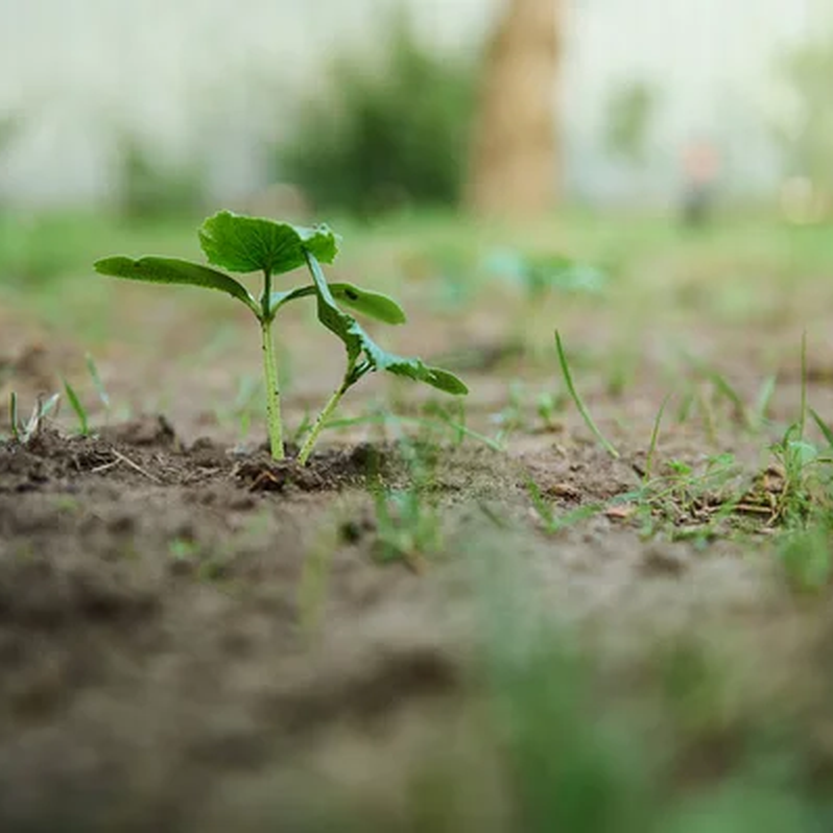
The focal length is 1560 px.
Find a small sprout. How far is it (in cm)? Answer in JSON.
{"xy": [328, 299], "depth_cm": 43.6}
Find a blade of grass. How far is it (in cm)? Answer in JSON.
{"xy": [579, 399], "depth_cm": 51.7}
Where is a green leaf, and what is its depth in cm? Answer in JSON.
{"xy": [174, 274], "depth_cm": 45.8}
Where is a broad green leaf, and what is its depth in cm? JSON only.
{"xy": [370, 347], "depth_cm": 43.6}
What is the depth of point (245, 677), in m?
0.328
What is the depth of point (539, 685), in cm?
30.6
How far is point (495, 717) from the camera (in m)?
0.310
